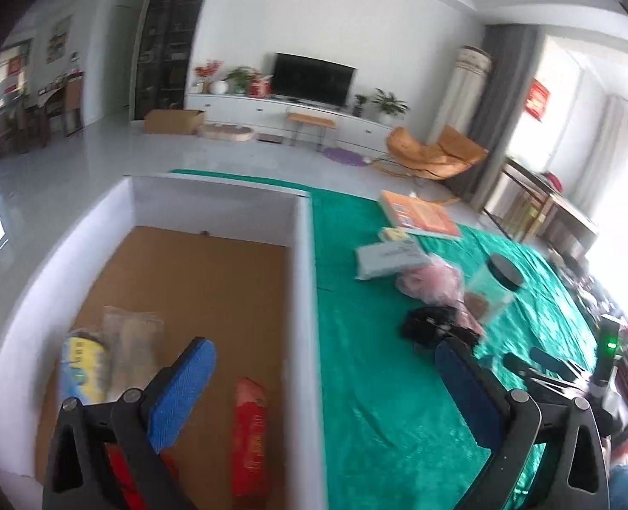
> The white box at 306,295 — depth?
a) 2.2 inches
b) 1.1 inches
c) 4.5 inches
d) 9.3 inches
d
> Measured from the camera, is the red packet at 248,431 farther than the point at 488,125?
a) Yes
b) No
b
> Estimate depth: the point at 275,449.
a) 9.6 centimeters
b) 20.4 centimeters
b
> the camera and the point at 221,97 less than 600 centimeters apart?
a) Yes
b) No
a
